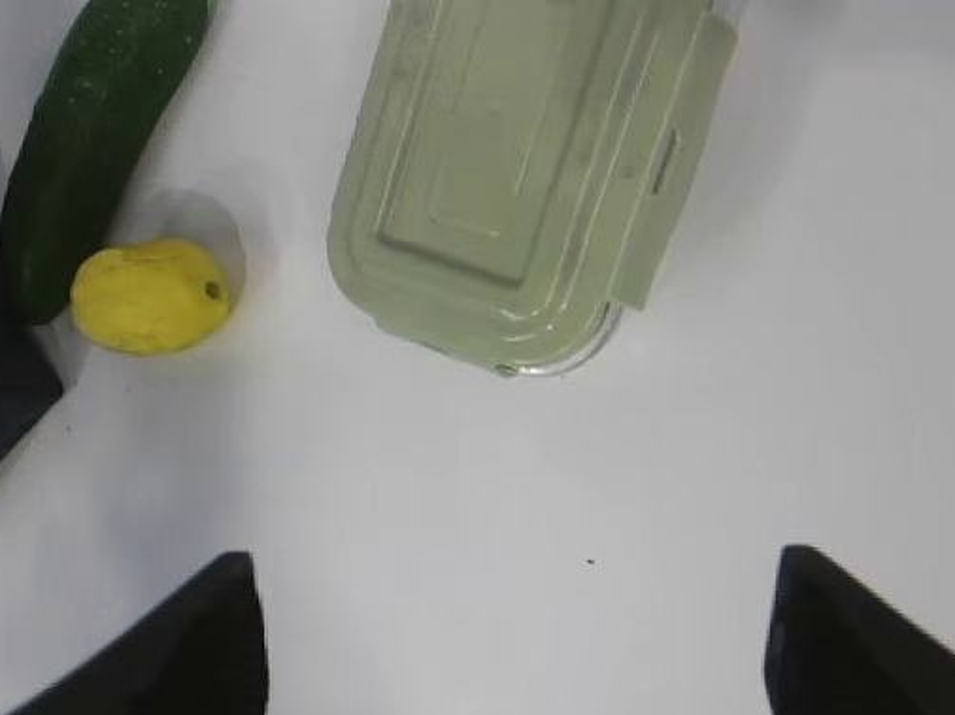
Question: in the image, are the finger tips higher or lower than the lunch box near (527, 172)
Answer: In the image, the finger tips appear lower than the lunch box near (527, 172).

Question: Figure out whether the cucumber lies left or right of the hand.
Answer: That's left.

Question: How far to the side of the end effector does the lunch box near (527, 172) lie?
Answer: My estimate is 8 millimeters to the right.

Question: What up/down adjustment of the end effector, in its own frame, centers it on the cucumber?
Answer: Shift 20 millimeters up to line up.

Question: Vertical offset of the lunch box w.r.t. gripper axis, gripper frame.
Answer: Move 27 millimeters up.

